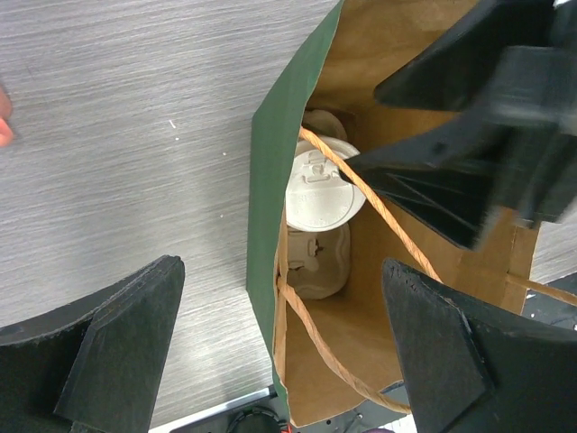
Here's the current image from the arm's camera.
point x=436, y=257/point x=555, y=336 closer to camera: Point x=555, y=336.
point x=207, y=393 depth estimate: 16.5 inches.
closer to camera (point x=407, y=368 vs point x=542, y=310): Point x=407, y=368.
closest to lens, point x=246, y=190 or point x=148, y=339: Point x=148, y=339.
